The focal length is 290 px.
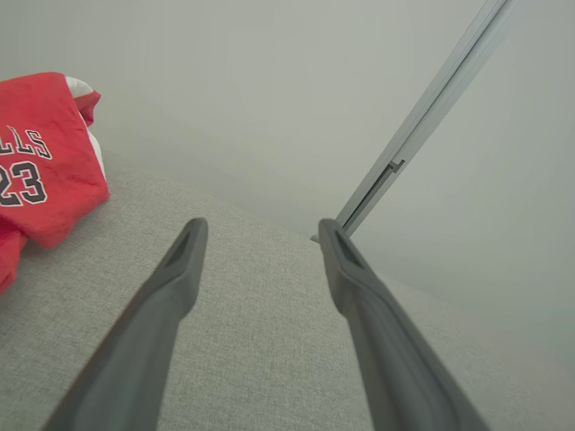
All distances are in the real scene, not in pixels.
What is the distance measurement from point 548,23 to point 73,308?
0.858m

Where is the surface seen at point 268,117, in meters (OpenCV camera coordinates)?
(-0.042, -0.219, 0.645)

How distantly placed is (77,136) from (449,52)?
2.164 feet

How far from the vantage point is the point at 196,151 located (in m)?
0.686

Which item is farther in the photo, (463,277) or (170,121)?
(463,277)

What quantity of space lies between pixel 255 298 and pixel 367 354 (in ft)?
0.793

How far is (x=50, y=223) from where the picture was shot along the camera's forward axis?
0.668ft

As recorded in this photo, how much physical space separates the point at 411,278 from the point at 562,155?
45.1 cm

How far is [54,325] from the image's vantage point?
0.189 metres

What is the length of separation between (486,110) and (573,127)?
200 mm

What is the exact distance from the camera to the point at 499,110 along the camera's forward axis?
623 mm

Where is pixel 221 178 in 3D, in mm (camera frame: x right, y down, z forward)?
(-164, -93, 717)

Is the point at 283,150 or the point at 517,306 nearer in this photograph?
the point at 283,150

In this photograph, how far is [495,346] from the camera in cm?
47.4

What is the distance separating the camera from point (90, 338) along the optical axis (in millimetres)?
194

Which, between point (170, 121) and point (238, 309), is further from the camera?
point (170, 121)

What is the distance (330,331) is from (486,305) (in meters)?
0.792

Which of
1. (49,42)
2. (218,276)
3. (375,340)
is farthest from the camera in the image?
(49,42)

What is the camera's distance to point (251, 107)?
0.636 meters

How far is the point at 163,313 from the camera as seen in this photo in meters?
0.070

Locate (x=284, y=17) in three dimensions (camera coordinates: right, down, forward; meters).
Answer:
(-0.005, -0.388, 0.555)

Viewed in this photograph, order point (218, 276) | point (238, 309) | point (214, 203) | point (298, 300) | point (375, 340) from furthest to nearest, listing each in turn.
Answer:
point (214, 203)
point (298, 300)
point (218, 276)
point (238, 309)
point (375, 340)

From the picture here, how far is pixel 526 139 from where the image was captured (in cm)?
64.8
